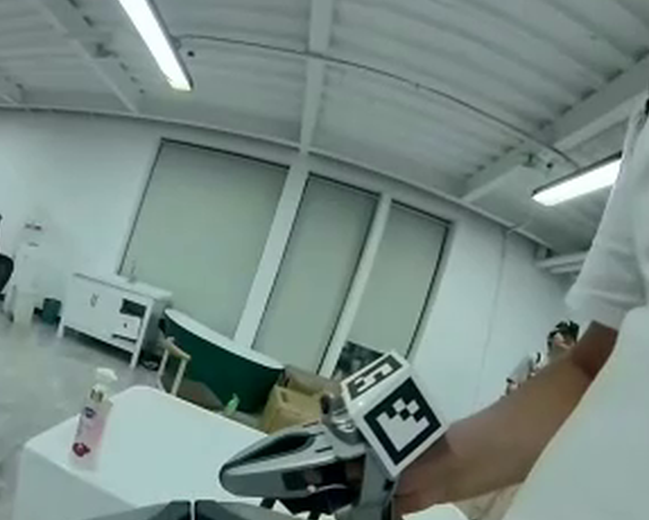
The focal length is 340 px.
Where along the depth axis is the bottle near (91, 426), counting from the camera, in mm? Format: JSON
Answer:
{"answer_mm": 538}
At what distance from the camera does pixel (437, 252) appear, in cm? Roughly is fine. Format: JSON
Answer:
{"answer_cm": 395}
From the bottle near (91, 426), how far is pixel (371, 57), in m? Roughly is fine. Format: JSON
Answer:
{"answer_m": 2.75}
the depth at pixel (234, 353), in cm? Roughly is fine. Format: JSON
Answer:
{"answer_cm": 275}
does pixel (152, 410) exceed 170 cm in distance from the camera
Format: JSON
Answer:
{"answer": false}
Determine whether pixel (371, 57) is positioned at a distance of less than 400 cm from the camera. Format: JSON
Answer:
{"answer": true}
